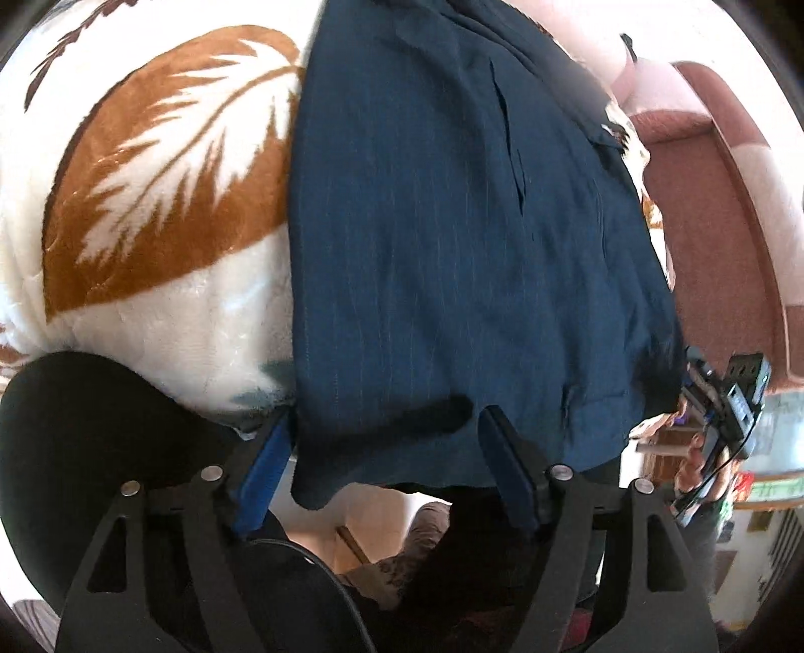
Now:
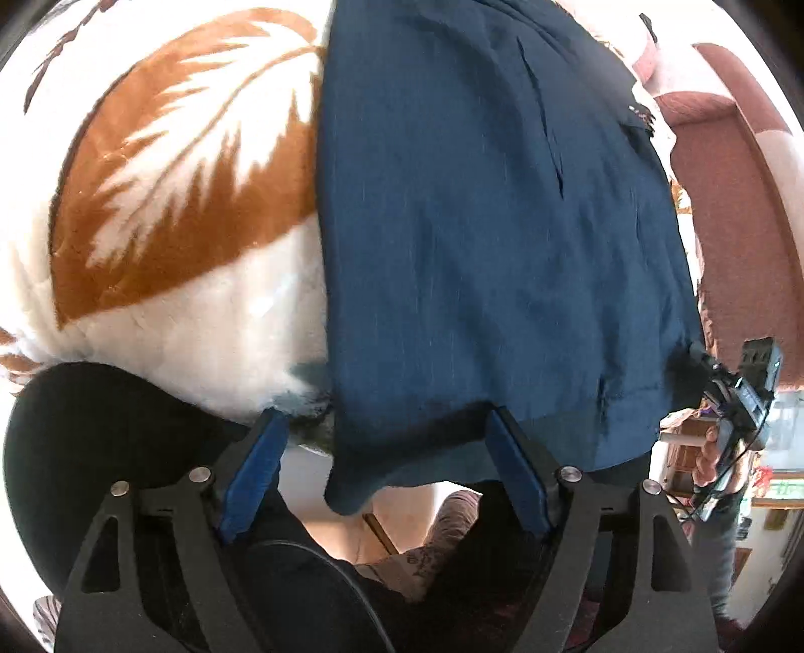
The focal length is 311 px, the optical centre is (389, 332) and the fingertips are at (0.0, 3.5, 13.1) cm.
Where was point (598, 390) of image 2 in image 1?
[561, 396]
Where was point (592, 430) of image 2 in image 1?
[556, 436]
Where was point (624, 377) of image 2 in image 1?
[587, 384]
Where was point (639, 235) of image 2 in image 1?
[605, 248]
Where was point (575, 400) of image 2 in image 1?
[536, 405]
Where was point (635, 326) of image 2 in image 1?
[599, 335]
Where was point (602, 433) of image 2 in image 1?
[567, 439]
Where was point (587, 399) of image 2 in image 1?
[550, 405]
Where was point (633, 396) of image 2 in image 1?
[599, 402]
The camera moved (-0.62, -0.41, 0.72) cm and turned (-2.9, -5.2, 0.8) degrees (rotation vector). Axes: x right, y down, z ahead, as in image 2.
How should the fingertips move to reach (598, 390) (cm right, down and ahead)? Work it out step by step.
Same point in image 1: (561, 396)
Lens distortion: too large to triangulate
Estimated depth ≈ 14.0 cm
Right of the camera ≈ 11.4 cm
Down from the camera ≈ 3.1 cm
From the fingertips = (right, down, depth) − fingertips = (11.4, 3.1, 14.0) − (0.0, 3.5, 13.1) = (11.4, -0.4, 0.9) cm
Between the fingers? no
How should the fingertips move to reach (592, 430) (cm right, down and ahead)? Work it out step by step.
Same point in image 1: (556, 436)
Lens distortion: too large to triangulate
Estimated depth ≈ 14.1 cm
Right of the camera ≈ 11.3 cm
Down from the camera ≈ 5.5 cm
From the fingertips = (right, down, depth) − fingertips = (11.3, 5.5, 14.1) − (0.0, 3.5, 13.1) = (11.3, 2.0, 1.0) cm
Between the fingers? no
